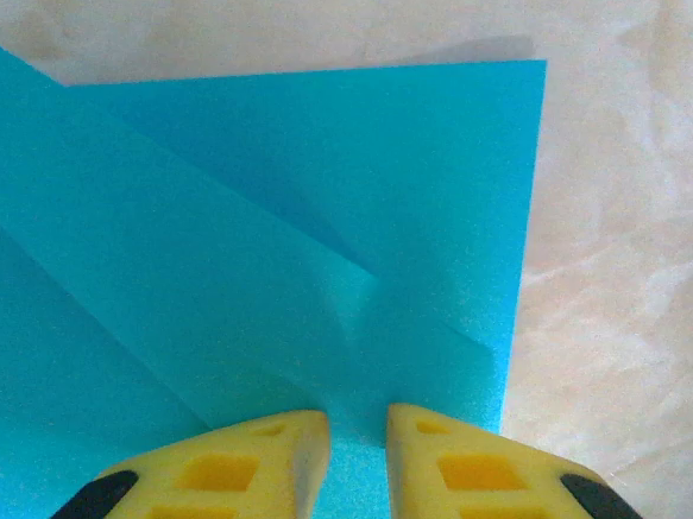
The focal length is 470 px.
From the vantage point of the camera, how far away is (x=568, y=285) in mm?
98

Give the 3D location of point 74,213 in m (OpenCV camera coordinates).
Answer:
(-0.036, -0.006, 0.060)

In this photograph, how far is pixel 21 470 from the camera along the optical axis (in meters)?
0.073

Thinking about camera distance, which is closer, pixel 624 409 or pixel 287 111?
pixel 287 111

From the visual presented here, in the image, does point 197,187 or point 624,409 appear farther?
point 624,409

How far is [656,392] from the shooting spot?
0.127 metres

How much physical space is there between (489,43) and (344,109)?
26mm

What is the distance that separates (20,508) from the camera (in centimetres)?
7.5

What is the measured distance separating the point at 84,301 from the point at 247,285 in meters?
0.023

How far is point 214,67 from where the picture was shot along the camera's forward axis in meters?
0.060

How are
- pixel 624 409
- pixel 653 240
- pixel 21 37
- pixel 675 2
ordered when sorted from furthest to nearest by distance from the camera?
1. pixel 624 409
2. pixel 653 240
3. pixel 675 2
4. pixel 21 37

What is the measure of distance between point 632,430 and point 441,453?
9.1cm

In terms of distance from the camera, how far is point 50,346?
0.067 metres

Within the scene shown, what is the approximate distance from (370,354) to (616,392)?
7.6cm

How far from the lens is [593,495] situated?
2.34 inches

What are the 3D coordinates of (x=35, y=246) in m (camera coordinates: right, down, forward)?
(-0.041, -0.002, 0.061)

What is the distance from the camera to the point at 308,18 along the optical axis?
61 mm

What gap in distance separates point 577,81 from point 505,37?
17mm

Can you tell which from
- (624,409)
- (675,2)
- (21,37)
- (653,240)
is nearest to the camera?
(21,37)

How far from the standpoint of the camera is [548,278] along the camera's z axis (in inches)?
3.76

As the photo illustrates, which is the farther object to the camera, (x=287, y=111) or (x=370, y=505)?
(x=370, y=505)

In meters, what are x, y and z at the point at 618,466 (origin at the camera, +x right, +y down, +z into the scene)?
(0.079, 0.060, 0.135)

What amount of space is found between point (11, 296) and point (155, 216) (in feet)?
0.072
